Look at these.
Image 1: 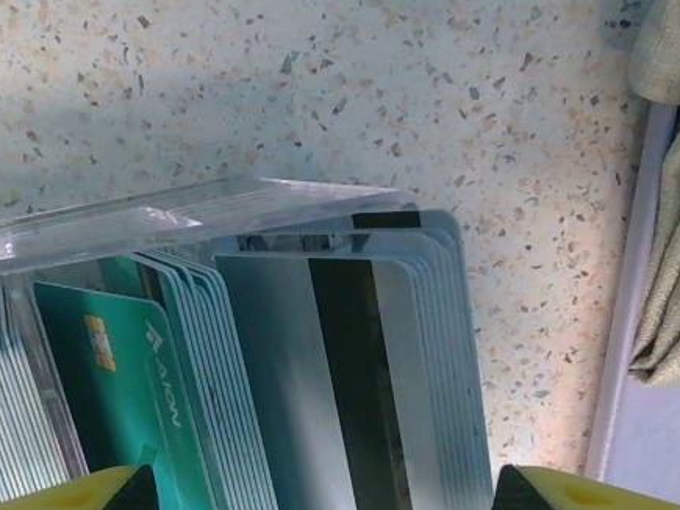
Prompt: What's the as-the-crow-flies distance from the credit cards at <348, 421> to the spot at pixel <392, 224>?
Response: approx. 1.3 inches

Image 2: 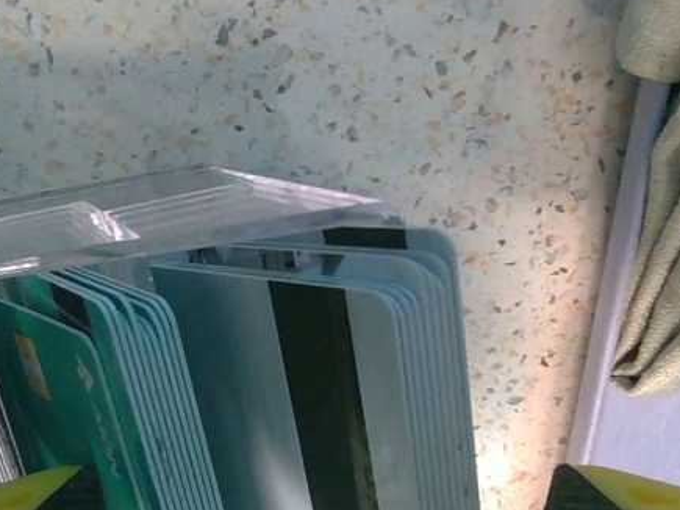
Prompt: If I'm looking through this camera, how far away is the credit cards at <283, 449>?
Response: approx. 3.4 inches

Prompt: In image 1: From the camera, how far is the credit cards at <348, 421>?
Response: approx. 4.0 inches

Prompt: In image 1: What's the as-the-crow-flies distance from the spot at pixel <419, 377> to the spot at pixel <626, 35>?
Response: approx. 4.7 inches

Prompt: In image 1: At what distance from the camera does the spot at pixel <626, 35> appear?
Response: approx. 6.4 inches

